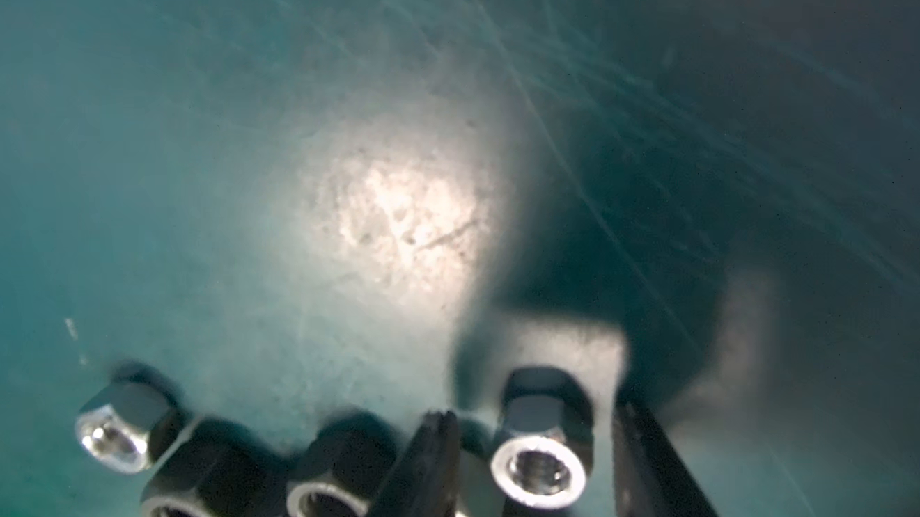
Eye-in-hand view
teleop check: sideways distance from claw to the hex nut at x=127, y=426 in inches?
4 inches to the left.
